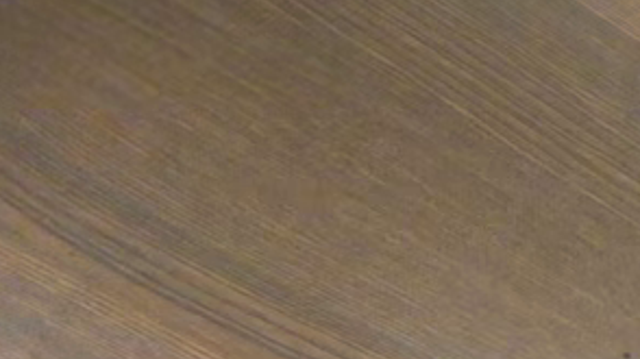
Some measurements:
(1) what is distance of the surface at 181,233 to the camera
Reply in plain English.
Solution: The depth is 37.7 cm.
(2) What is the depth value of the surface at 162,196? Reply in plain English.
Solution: About 38.0 cm from the camera.
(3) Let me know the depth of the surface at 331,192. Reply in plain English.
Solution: That's 38.6 cm.
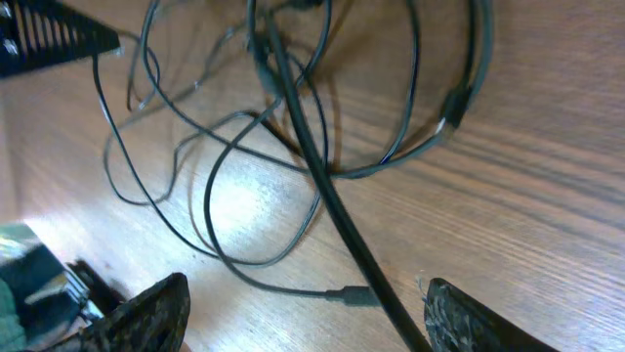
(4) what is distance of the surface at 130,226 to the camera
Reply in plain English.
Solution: The depth is 40.7 cm.
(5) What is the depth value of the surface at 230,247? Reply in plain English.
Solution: About 29.1 cm from the camera.
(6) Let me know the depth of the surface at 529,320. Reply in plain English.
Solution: That's 15.8 cm.
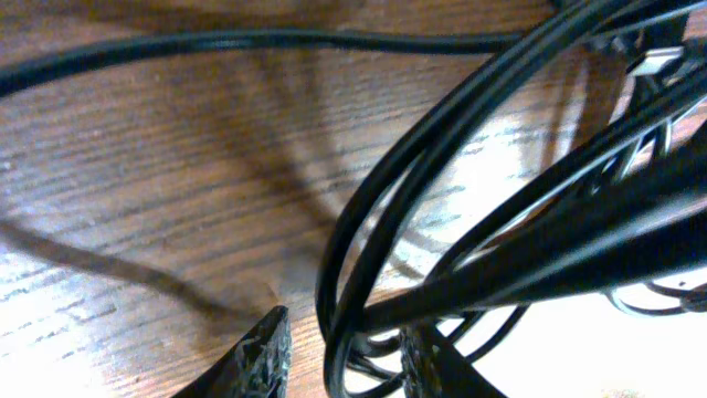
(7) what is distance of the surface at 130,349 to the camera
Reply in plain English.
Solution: The depth is 8.7 cm.
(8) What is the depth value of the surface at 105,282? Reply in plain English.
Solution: About 7.7 cm from the camera.
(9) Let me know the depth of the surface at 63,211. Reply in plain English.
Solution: That's 6.8 cm.
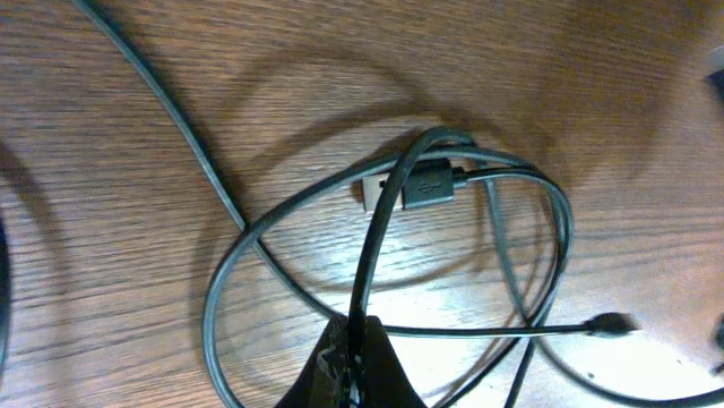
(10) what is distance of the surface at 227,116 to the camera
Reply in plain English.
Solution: The depth is 9.6 cm.
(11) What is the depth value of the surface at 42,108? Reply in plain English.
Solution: About 8.0 cm from the camera.
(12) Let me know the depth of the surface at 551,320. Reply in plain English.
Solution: That's 20.3 cm.
